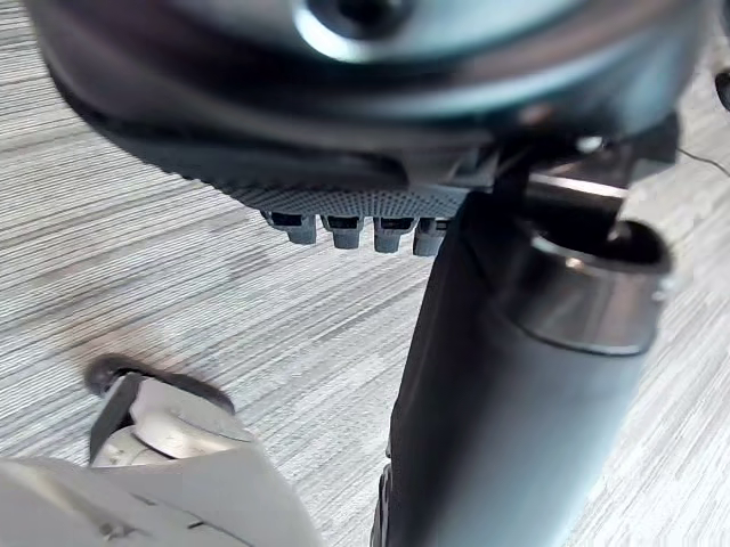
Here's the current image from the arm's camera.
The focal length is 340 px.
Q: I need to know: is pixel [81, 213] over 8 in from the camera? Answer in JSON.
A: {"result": true}
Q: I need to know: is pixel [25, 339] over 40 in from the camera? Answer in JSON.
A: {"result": false}
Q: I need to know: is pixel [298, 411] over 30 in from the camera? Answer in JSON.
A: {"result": false}
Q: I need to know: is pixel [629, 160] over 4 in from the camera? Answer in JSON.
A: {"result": false}
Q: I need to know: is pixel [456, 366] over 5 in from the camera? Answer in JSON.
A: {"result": false}
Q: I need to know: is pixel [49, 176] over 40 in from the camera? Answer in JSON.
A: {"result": false}
